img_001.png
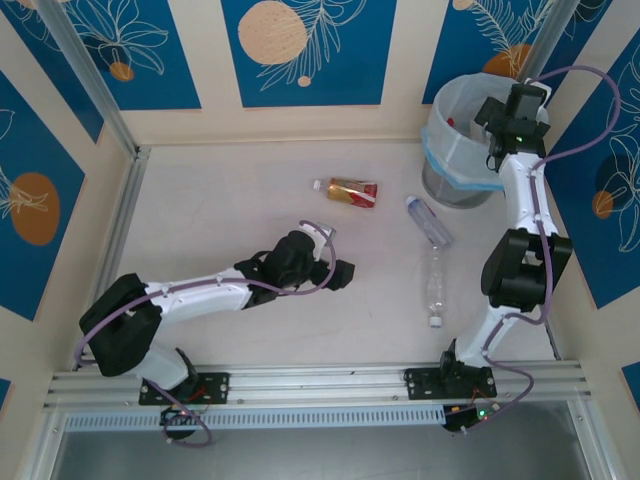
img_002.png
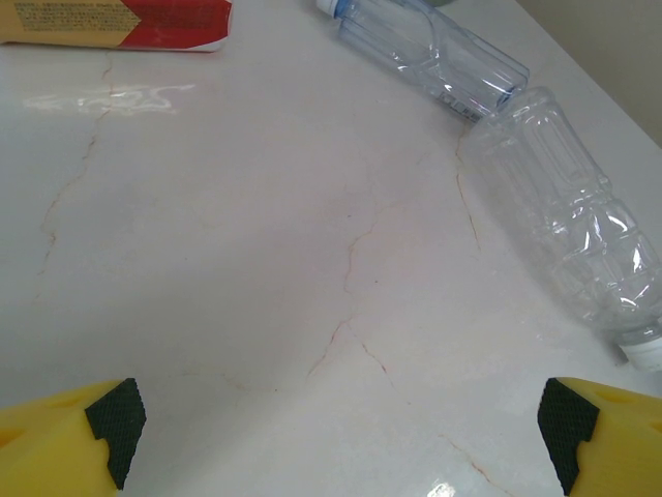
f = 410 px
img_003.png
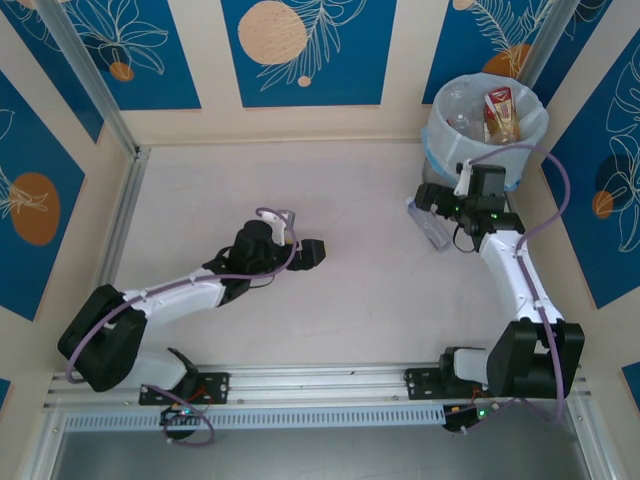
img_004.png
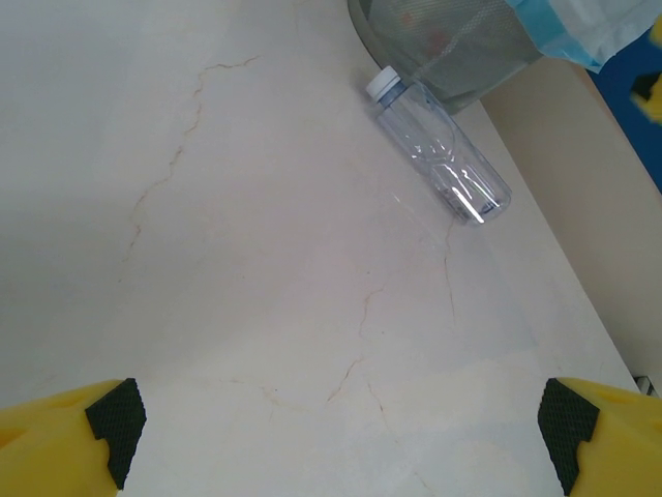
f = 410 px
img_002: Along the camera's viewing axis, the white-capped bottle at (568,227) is 289 millimeters out.
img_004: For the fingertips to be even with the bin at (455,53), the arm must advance 405 millimeters.
